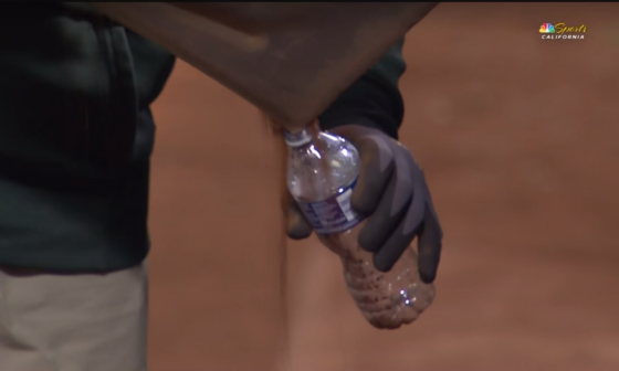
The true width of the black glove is 13.0 cm.
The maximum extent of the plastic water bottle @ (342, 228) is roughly 20.2 cm.
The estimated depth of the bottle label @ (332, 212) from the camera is 83.9 cm.
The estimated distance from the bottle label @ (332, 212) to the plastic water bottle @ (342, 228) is 1.8 cm.
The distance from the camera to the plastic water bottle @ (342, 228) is 84.6 cm.
